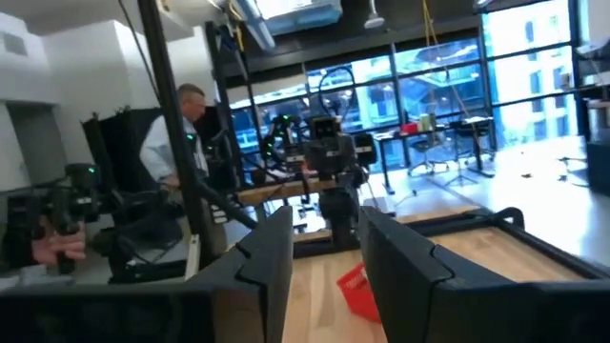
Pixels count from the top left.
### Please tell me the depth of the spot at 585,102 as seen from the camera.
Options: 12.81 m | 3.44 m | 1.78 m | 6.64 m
3.44 m

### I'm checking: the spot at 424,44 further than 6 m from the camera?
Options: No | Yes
No

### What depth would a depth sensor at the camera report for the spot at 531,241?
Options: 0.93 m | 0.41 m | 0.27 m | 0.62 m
0.62 m

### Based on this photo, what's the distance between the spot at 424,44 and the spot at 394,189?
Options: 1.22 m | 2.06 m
2.06 m

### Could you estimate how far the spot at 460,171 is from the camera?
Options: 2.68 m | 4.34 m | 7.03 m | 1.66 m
4.34 m

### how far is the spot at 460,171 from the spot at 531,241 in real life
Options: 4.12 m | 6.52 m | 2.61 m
4.12 m

